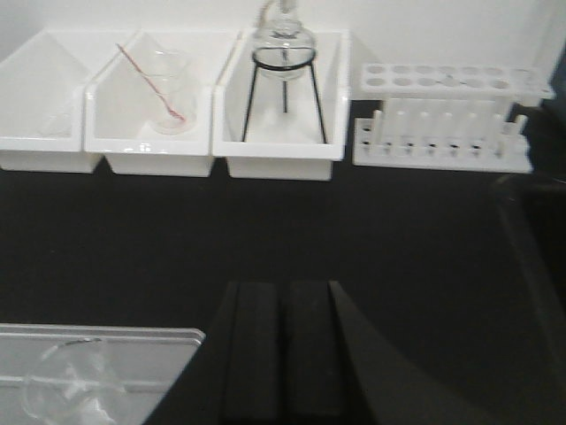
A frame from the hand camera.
> please estimate depth for the point at (551, 278)
(Unit: centimeters) Roughly is fine.
About 44 cm
> Could you estimate how far the point at (338, 329) is from the camera? (Unit: centimeters) Roughly is fine.
About 9 cm
> What is the depth value of the point at (217, 397)? (Unit: centimeters) Roughly is fine.
About 7 cm
> Of the point at (7, 341) and the point at (445, 244), which is a longer way from the camera?
The point at (445, 244)
> Where along the depth axis is the point at (355, 96), counting from the camera? (Unit: centimeters) Roughly is fine.
About 71 cm
> I'm wondering how far the point at (217, 397) is from the point at (355, 96). (Unit: centimeters) Roughly is fine.
About 69 cm
